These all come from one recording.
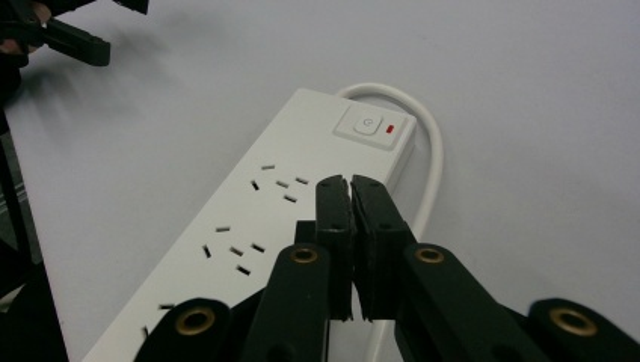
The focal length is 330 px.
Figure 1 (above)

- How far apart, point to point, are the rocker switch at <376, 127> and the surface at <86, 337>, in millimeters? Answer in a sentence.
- The Euclidean distance from the rocker switch at <376, 127> to the surface at <86, 337> measures 194 millimetres.
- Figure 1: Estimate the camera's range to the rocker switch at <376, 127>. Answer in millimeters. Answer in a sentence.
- From the look of it, the rocker switch at <376, 127> is 194 millimetres from the camera.
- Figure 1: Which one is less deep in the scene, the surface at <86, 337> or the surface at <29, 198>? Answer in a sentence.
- The surface at <86, 337> and the surface at <29, 198> differ in depth, and the closer of them is the surface at <86, 337>.
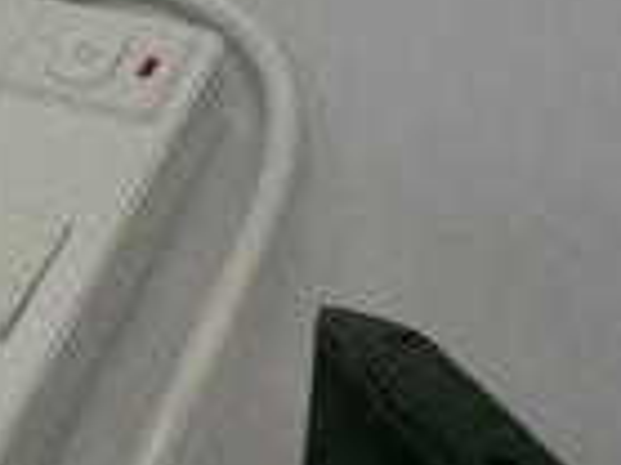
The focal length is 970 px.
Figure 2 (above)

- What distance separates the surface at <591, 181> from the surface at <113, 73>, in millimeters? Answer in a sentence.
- Measured in 3D, the distance from the surface at <591, 181> to the surface at <113, 73> is 105 millimetres.
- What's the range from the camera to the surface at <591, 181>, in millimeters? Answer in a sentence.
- From the lens, the surface at <591, 181> is about 231 millimetres away.
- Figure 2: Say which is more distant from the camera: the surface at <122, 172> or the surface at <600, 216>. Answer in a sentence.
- Comparing how far the surface at <122, 172> and the surface at <600, 216> are from the camera, the farther is the surface at <600, 216>.
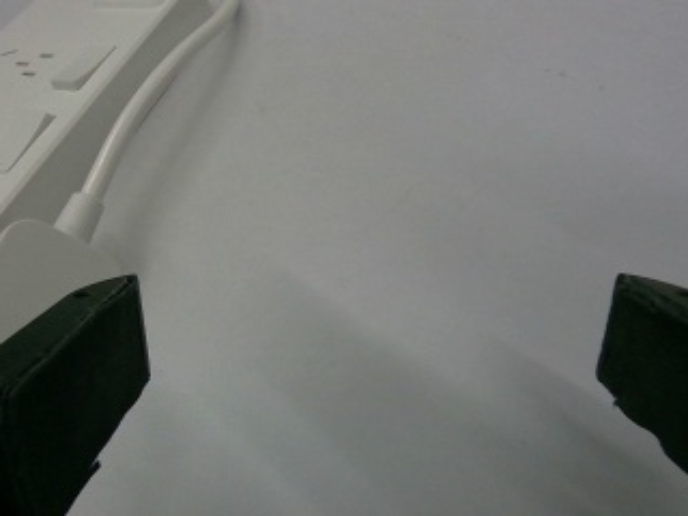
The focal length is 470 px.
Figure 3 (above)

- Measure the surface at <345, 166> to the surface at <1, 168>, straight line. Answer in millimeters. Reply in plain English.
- Straight-line distance, the surface at <345, 166> to the surface at <1, 168>: 121 millimetres.
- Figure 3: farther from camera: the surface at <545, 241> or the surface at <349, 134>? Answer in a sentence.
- From the camera's viewpoint, the farther of the surface at <545, 241> and the surface at <349, 134> is the surface at <349, 134>.
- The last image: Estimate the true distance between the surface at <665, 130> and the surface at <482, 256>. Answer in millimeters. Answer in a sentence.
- The Euclidean distance from the surface at <665, 130> to the surface at <482, 256> measures 80 millimetres.
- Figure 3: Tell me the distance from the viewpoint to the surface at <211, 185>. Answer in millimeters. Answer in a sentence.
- The camera's distance to the surface at <211, 185> comes out to 174 millimetres.
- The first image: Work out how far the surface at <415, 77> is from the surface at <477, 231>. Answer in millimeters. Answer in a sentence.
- The surface at <415, 77> and the surface at <477, 231> sit about 134 millimetres from each other.
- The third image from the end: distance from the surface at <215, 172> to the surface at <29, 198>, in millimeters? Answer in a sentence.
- As the crow flies, the surface at <215, 172> to the surface at <29, 198> is 140 millimetres.
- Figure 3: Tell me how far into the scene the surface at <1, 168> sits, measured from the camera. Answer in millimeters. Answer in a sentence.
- The surface at <1, 168> is at a depth of 159 millimetres.
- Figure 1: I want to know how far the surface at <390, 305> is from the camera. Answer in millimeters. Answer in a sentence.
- The range from the camera to the surface at <390, 305> is 77 millimetres.
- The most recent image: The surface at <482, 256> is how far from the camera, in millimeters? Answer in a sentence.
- The surface at <482, 256> sits 142 millimetres from the camera.
